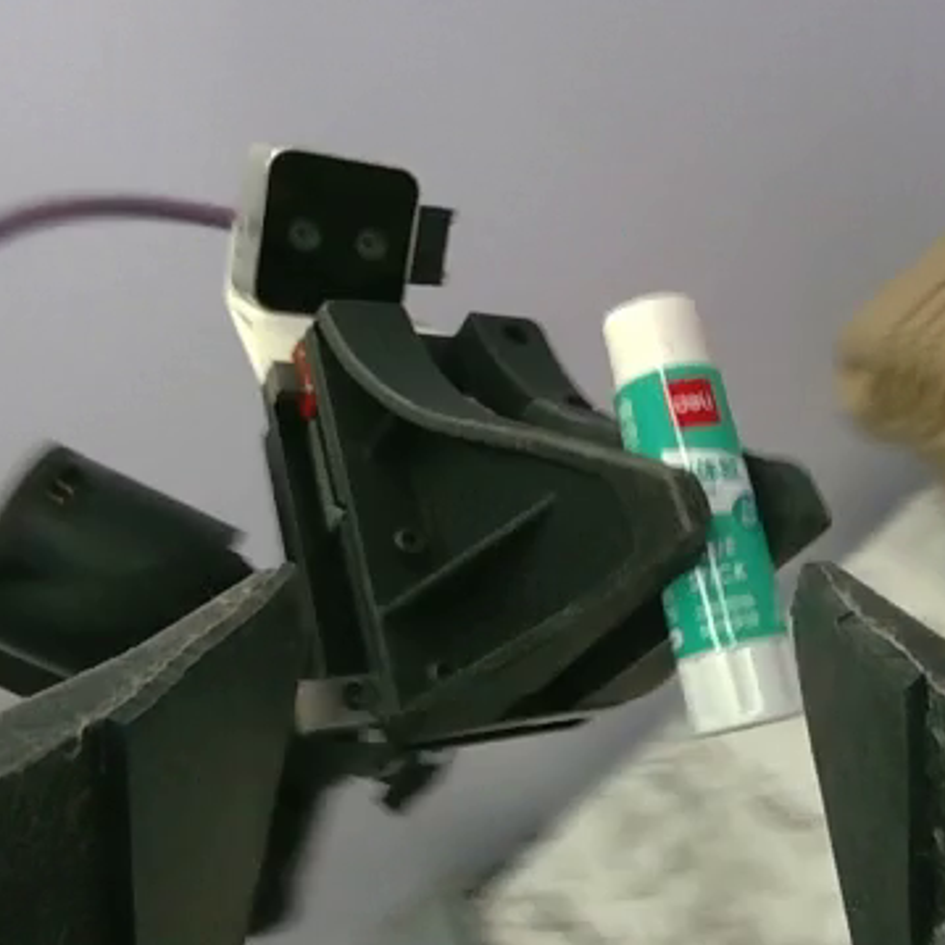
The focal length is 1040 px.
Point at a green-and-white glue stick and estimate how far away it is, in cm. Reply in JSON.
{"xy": [727, 625], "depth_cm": 15.9}
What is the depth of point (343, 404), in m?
0.228
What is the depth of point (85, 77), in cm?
59.6
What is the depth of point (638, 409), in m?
0.174
